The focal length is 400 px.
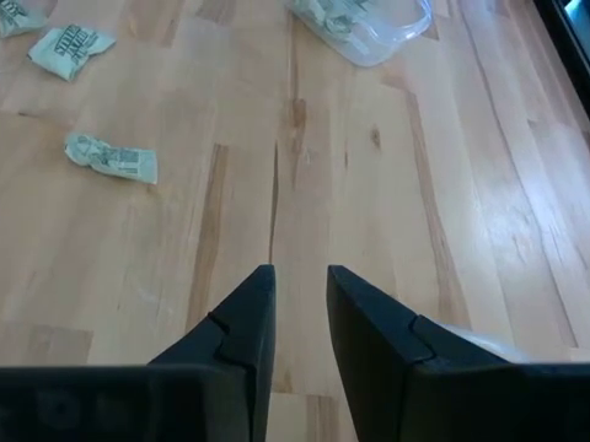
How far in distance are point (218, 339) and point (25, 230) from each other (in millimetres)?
188

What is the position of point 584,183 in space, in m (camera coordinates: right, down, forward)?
(0.274, -0.036, 0.394)

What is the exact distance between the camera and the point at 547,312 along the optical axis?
11.80 inches

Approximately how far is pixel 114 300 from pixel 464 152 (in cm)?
30.2

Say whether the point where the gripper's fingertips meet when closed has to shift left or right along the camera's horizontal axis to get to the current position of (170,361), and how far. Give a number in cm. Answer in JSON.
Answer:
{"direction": "left", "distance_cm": 2.3}

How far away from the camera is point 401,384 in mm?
66

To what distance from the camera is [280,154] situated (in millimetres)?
286

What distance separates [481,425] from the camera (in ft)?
0.154

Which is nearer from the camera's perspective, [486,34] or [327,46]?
[327,46]

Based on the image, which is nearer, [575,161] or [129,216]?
[129,216]

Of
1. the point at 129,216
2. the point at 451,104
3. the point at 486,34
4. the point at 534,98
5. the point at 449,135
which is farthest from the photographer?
the point at 486,34

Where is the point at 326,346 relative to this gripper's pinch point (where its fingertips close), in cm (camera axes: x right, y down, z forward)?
(1.4, 5.4, 12.0)

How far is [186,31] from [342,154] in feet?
0.520

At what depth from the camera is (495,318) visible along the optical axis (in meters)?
0.281

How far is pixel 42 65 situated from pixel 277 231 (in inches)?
7.27

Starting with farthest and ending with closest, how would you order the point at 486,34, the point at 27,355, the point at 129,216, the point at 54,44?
1. the point at 486,34
2. the point at 54,44
3. the point at 129,216
4. the point at 27,355

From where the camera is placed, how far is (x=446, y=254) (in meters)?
0.294

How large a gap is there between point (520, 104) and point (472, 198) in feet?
0.542

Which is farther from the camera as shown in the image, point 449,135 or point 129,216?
point 449,135

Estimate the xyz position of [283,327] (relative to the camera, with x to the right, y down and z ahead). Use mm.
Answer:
(-7, 60, 226)

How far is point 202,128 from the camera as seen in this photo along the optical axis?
273mm

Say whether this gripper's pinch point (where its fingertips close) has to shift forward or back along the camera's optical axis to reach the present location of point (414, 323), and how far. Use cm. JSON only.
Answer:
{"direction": "back", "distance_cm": 3.5}

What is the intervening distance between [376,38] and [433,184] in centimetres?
13.8

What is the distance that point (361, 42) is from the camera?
35.8 cm

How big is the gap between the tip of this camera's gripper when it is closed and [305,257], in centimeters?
14.3

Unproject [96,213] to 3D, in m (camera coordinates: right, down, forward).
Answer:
(-0.112, -0.004, 0.220)

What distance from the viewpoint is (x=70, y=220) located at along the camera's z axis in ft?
0.698
